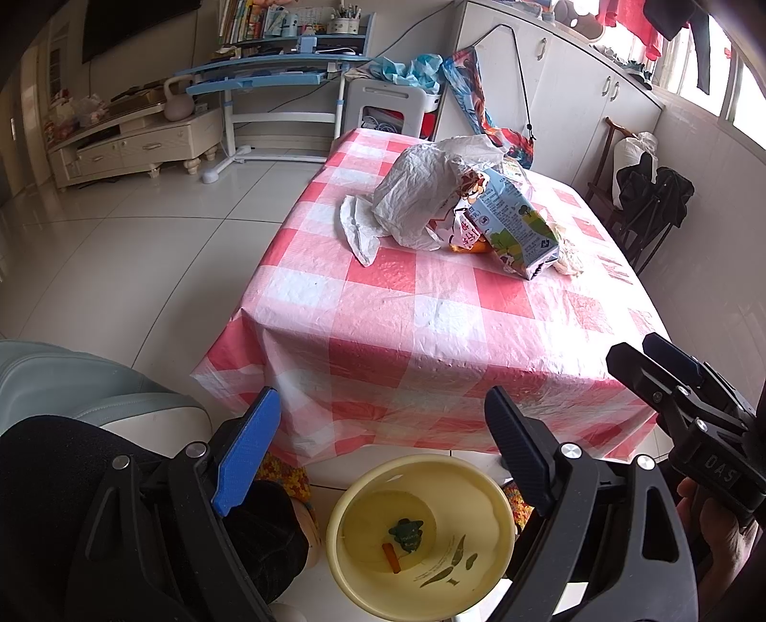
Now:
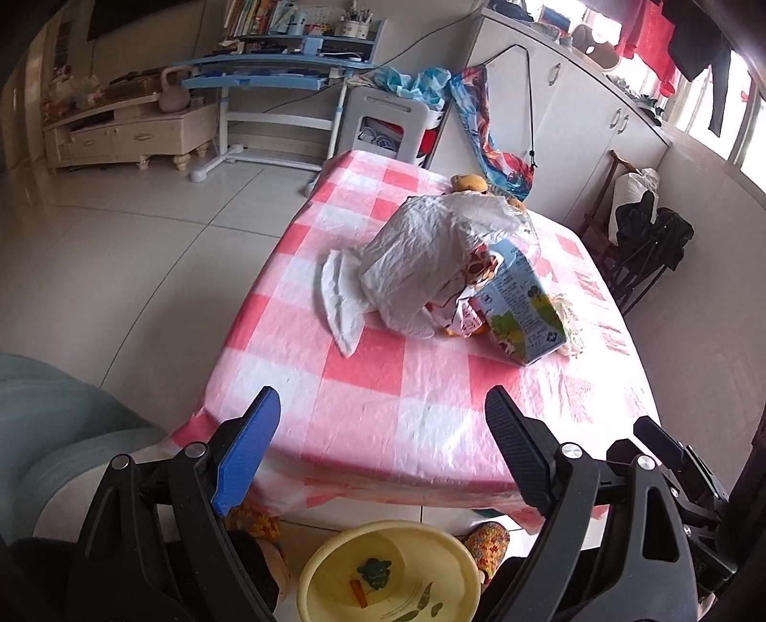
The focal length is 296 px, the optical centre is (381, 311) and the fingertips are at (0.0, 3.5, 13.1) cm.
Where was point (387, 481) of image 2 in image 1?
[408, 371]
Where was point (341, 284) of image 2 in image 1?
[357, 218]
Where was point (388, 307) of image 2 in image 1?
[398, 230]
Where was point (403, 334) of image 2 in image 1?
[414, 249]
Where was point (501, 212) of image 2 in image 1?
[484, 146]
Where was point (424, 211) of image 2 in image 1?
[422, 153]
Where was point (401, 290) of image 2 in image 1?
[408, 215]
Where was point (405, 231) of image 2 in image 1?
[407, 170]
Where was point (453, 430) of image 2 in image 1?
[465, 321]
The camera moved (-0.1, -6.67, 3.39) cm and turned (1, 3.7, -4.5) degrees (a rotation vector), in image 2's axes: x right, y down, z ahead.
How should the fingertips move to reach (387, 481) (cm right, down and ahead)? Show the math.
In image 1: (408, 371)
Lens distortion: too large to triangulate
Depth ≈ 16.8 cm
Right of the camera ≈ 0.4 cm
Down from the camera ≈ 10.9 cm
Offset = (right, down, depth) − fingertips = (0.4, 10.9, 16.8) − (0.0, 3.5, 13.1) = (0.4, 7.4, 3.7) cm
Between the fingers? no
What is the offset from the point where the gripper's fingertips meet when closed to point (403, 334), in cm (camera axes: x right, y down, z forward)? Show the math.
In image 1: (414, 249)
Lens distortion: small
Corrected for the turn = (414, 249) rotated by (-1, -3.7, 4.5) degrees = (399, 257)
Disparity in y = 257 − 334 = -77 px
Pixels from centre = 257 − 311 = -54 px
Depth = (focal length × move down − pixels from centre × move ahead) / disparity = (296 × (-6.67) − (-54) × 3.39) / (-77) = (-1974.32 − (-183.06)) / (-77) = -1791.26 / (-77) = 23.3 cm
Right of the camera = (x − centre x) × depth / focal length = (403 − 381) × 23.3 / 296 = 1.7 cm
Down from the camera = (y − centre y) × depth / focal length = (334 − 311) × 23.3 / 296 = 1.8 cm
Offset = (right, down, depth) − fingertips = (1.7, 1.8, 23.3) − (0.0, 3.5, 13.1) = (1.7, -1.7, 10.2) cm
Between the fingers? no
